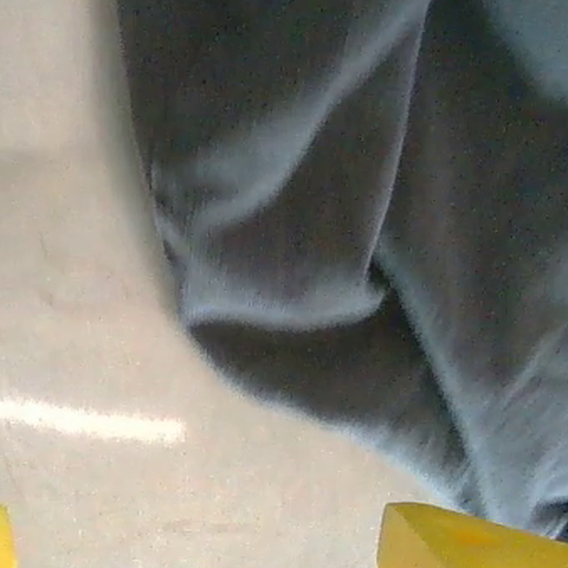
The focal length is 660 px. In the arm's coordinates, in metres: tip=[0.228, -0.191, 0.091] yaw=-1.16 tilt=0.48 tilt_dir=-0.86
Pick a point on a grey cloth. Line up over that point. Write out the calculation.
Grey cloth: pixel (437, 111)
Where the gripper would land: (53, 352)
Gap right in the picture: about 0.098 m
Gap up in the picture: about 0.052 m
Picture right, in the arm's axes = (cos(yaw), sin(yaw)) = (cos(-1.16), sin(-1.16)) = (0.399, -0.917)
Picture up, in the arm's axes = (-sin(yaw), cos(yaw)) = (0.917, 0.399)
Move = gap right * picture right + gap up * picture up = 0.098 * (0.399, -0.917) + 0.052 * (0.917, 0.399) = (0.087, -0.069) m
Goal = tip + move = (0.228, -0.191) + (0.087, -0.069) = (0.315, -0.260) m
Length of the move = sqrt(0.087^2 + (-0.069)^2) = 0.111 m
Lined up before the move (within 0.02 m)? 0.111 >= 0.02, so no
